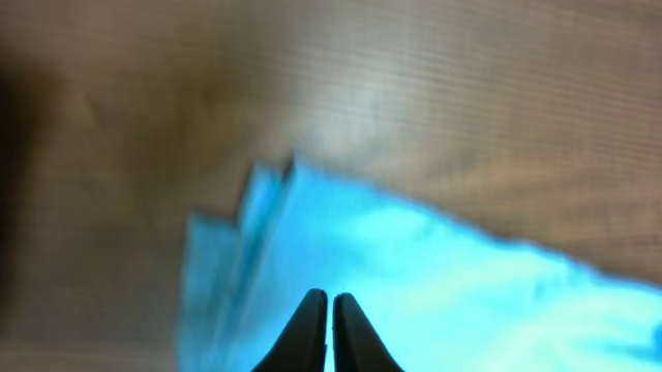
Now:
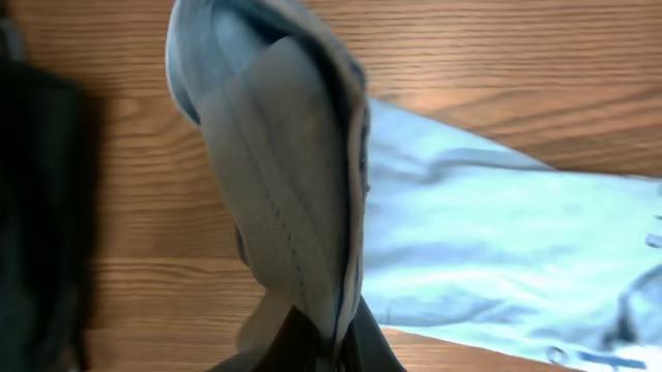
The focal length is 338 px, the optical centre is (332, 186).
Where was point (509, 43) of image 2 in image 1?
[605, 112]
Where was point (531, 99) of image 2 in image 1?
[611, 180]
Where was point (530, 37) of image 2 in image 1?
[627, 109]
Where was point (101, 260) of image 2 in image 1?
out of view
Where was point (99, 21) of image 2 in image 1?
out of view
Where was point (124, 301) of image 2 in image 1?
out of view
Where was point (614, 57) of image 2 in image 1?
out of view
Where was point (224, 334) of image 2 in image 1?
out of view
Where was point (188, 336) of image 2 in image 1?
out of view
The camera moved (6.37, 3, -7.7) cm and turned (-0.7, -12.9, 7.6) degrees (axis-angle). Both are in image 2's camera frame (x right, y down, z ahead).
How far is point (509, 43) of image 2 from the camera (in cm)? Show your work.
Same point in image 1: (605, 112)
Lens distortion: small
Corrected for the turn = (605, 112) rotated by (0.7, 12.9, -7.6) degrees = (746, 38)
Parallax in x = 746 - 509 = 237 px
Pixels from centre = 746 - 332 = 414 px
Depth = (focal length · move right - pixels from centre · move ahead) / parallax = (338 · 6.37 - 414 · (-7.7)) / 237 = (2153.06 - (-3187.8)) / 237 = 5340.86 / 237 = 22.5 cm
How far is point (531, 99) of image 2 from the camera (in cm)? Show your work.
Same point in image 1: (611, 180)
Lens distortion: small
Corrected for the turn = (611, 180) rotated by (0.7, 12.9, -7.6) degrees = (767, 121)
Parallax in x = 767 - 531 = 236 px
Pixels from centre = 767 - 332 = 435 px
Depth = (focal length · move right - pixels from centre · move ahead) / parallax = (338 · 6.37 - 435 · (-7.7)) / 236 = (2153.06 - (-3349.5)) / 236 = 5502.56 / 236 = 23.3 cm
